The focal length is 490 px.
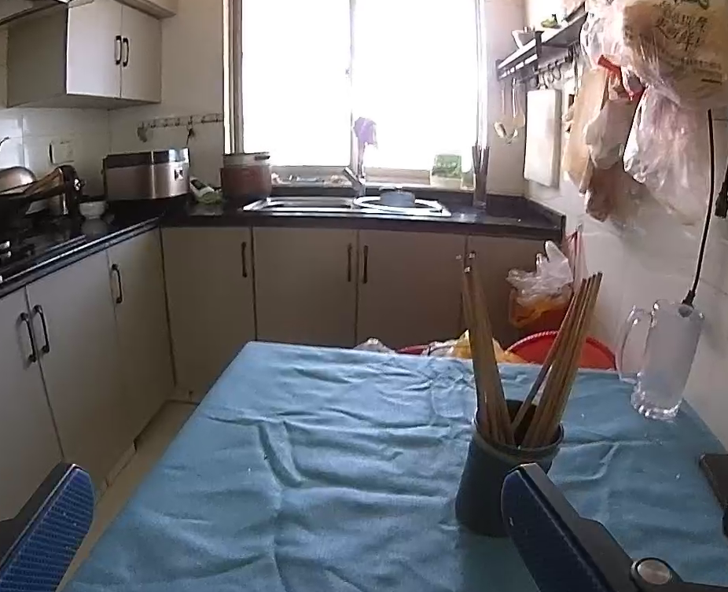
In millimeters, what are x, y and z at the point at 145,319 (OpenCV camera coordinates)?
(-772, 78, 1588)

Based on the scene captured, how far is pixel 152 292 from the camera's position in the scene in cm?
163.5

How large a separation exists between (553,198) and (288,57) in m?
1.340

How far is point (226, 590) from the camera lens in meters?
0.308

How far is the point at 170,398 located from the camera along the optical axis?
1849mm

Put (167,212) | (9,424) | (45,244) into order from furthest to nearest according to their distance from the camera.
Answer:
(167,212) → (45,244) → (9,424)

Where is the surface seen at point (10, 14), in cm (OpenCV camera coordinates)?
(-105.0, -91.8, 101.3)

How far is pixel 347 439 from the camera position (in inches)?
20.68

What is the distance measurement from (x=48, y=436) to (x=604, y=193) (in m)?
1.599

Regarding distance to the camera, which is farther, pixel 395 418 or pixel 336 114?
pixel 336 114

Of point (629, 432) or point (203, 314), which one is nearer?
point (629, 432)

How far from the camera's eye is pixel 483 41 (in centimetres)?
189.6

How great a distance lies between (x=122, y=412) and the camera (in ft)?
4.702

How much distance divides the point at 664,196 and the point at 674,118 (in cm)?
15.3

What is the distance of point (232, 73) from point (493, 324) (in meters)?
1.611

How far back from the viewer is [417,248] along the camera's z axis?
5.356 ft

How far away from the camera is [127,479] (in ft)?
4.586

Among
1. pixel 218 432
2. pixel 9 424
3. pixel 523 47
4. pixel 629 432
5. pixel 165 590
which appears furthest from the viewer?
pixel 523 47

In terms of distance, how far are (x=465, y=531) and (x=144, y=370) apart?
4.879 feet

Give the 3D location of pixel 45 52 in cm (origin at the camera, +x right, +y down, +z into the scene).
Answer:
(-107.2, -89.1, 126.8)

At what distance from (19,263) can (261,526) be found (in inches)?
41.04

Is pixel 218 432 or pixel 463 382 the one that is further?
pixel 463 382

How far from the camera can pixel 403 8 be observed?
1955mm
